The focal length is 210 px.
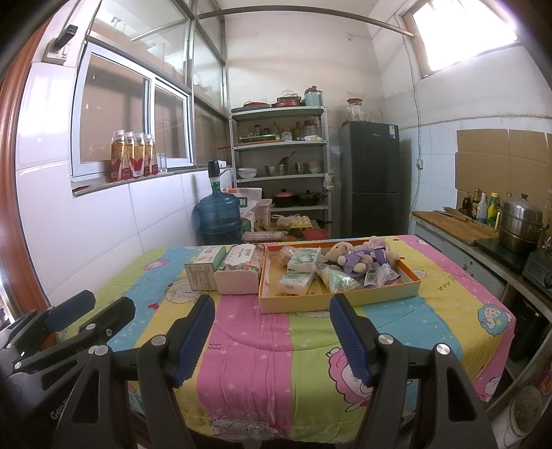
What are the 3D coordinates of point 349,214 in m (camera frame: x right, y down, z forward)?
(0.772, -0.277, 2.060)

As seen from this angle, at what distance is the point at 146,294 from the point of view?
1.340 feet

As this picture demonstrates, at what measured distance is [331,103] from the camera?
2066 mm

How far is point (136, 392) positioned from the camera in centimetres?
20.9

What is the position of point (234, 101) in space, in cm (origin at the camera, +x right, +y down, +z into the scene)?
(-47.7, -168.4, 211.5)

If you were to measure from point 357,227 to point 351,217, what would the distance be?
0.12m

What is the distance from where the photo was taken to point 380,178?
1.86 metres

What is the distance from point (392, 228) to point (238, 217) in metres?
1.68

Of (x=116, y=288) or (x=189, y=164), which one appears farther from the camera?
(x=189, y=164)

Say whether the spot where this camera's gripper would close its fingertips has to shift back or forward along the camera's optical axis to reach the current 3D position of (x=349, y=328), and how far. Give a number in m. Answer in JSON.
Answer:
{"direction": "back", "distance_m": 0.039}

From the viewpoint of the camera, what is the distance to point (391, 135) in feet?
5.40

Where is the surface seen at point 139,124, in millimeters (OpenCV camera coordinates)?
(-634, -549, 737)

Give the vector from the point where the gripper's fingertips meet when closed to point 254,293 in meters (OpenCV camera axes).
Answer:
(-0.039, 0.062, 0.267)

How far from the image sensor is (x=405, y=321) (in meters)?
0.27

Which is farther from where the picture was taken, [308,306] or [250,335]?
[308,306]

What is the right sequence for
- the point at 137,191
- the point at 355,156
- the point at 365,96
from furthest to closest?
the point at 365,96 → the point at 355,156 → the point at 137,191

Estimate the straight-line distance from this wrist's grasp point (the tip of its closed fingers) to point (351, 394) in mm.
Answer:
179

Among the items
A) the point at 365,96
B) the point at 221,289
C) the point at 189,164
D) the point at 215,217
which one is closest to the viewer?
the point at 221,289

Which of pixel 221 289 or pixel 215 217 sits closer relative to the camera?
pixel 221 289

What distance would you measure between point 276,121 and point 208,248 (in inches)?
87.32

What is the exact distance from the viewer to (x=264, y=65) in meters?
1.94

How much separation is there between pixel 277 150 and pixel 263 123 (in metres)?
0.36

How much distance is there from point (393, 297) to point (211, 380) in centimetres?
32.0

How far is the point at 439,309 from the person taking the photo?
0.27 m

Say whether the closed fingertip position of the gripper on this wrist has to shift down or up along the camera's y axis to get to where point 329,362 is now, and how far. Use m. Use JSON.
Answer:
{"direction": "down", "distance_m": 0.119}

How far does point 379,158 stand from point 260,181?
1.31 metres

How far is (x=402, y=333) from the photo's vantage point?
251mm
